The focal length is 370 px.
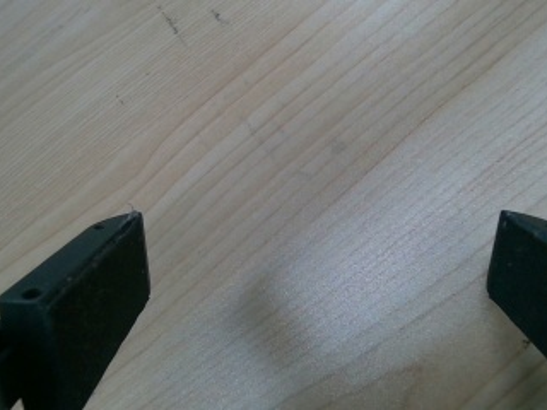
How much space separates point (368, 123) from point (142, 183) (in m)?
0.099

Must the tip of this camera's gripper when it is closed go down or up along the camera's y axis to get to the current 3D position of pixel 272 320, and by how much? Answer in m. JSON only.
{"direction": "down", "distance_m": 0.032}

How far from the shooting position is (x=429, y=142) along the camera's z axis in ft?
0.422

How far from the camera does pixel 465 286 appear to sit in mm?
112

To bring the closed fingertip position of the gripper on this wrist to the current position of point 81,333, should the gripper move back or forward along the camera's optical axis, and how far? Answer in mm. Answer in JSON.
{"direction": "back", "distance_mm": 43}

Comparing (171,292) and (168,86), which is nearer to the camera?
(171,292)

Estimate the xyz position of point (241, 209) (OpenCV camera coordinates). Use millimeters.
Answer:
(-12, 2, 144)

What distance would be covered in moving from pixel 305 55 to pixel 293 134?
0.038 meters

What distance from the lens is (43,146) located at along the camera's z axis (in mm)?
196

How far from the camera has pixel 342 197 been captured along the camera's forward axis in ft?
0.434

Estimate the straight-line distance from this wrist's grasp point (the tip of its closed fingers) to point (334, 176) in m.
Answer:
0.031

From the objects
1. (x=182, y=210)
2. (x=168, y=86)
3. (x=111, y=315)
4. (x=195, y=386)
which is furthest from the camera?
(x=168, y=86)

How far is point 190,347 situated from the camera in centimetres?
13.3

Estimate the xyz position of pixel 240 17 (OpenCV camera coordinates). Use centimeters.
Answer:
(-1.6, -9.1, 18.0)

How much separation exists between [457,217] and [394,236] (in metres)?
0.021

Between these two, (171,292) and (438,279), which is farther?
(171,292)

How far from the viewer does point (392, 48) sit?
14.6 cm

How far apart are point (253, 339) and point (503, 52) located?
0.134 metres

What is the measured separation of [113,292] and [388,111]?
0.110 metres

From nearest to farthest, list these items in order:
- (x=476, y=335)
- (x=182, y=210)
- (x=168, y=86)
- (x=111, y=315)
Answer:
(x=111, y=315) → (x=476, y=335) → (x=182, y=210) → (x=168, y=86)

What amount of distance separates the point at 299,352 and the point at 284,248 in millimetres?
35

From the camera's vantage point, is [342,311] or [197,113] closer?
[342,311]

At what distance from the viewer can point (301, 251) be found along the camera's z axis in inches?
5.14

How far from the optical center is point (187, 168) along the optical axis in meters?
0.159

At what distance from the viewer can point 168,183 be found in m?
0.160

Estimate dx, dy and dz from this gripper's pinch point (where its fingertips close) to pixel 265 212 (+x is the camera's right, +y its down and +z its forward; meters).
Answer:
(-0.014, -0.005, 0.027)

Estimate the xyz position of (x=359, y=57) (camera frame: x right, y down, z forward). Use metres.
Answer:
(0.035, -0.060, 0.150)
